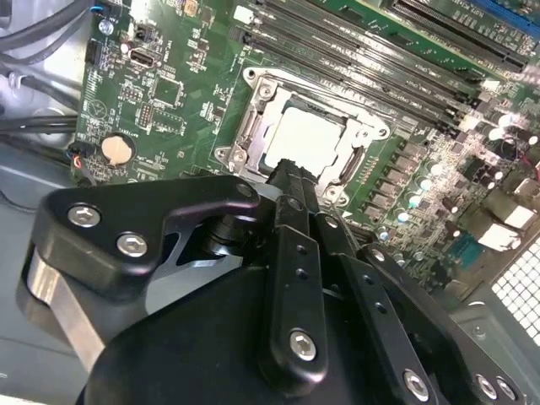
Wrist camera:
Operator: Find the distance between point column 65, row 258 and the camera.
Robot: approx. 7 cm
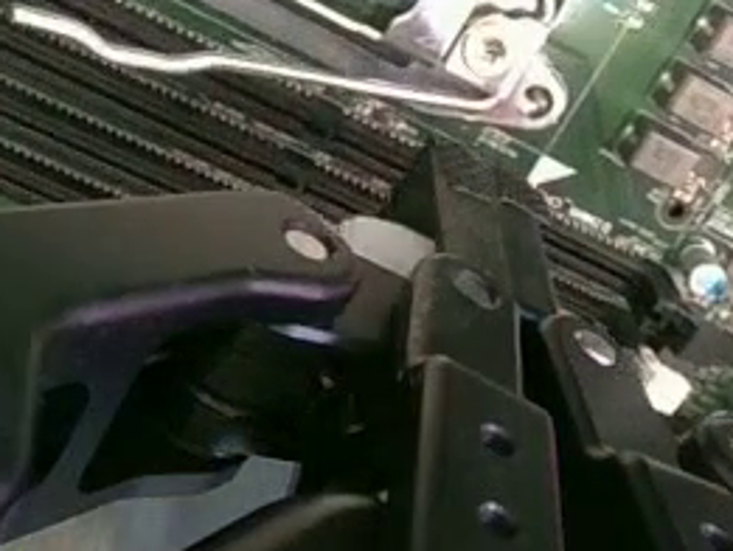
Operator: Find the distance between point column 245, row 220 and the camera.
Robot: approx. 11 cm
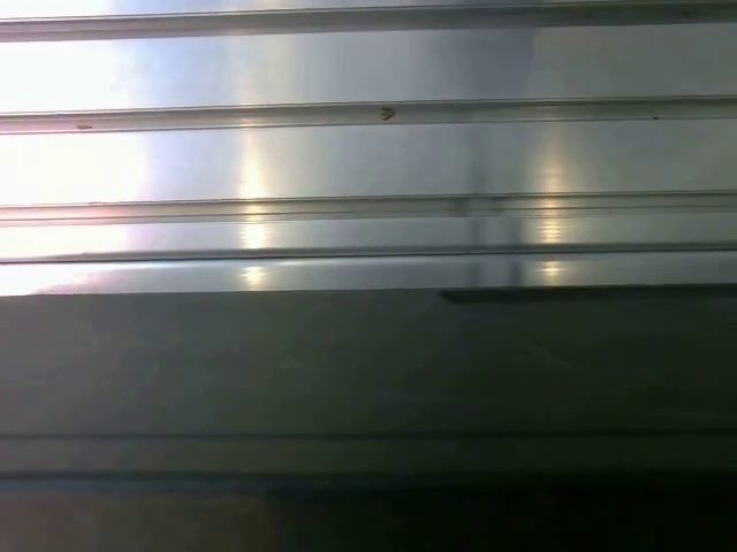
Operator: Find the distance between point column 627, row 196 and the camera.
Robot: approx. 21 cm
